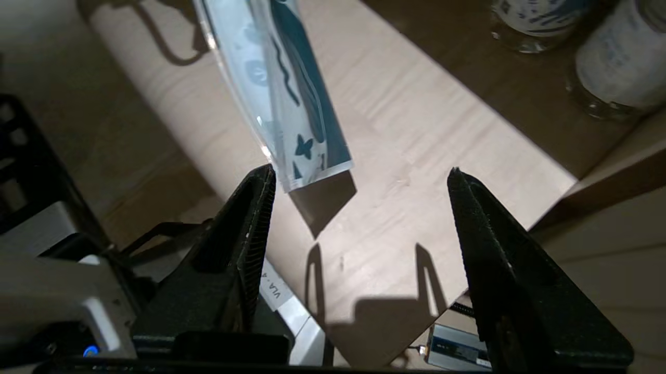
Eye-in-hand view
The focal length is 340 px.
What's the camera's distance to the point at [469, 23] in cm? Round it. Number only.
29
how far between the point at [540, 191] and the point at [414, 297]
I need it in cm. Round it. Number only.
12
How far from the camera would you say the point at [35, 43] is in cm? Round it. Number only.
143
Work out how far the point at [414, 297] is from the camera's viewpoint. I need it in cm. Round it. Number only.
23
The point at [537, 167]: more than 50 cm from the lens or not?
No
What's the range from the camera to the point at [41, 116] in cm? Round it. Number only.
131
